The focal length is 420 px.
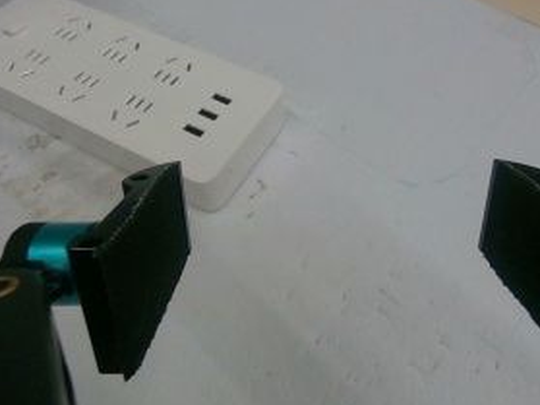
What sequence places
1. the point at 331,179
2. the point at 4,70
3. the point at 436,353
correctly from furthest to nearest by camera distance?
1. the point at 4,70
2. the point at 331,179
3. the point at 436,353

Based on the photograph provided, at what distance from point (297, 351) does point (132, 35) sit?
22.8 cm

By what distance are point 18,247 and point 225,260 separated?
149 mm

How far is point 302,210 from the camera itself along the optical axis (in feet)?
0.802

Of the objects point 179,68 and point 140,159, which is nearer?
point 140,159

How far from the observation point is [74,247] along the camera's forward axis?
7.4 cm

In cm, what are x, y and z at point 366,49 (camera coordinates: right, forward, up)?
(7.4, 31.6, 11.6)

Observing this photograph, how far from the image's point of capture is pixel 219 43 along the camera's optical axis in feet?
1.070

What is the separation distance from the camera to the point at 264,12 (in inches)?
13.57

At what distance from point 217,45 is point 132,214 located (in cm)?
26.9

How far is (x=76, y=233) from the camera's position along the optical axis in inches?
3.40

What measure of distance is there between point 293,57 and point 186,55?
0.269 feet

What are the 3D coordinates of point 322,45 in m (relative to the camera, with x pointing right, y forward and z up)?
(0.040, 0.321, 0.120)

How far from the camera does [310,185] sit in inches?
9.98

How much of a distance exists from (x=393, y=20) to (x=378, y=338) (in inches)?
10.02

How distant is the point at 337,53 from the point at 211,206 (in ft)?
0.524

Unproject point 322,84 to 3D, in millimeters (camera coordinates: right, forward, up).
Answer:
(38, 298, 84)

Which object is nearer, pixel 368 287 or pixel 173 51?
pixel 368 287

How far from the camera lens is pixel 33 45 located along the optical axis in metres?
0.287

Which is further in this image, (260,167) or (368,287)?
(260,167)

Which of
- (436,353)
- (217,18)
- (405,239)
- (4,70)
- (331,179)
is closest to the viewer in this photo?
(436,353)

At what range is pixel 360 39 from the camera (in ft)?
1.059

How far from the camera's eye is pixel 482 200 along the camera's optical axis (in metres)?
0.241
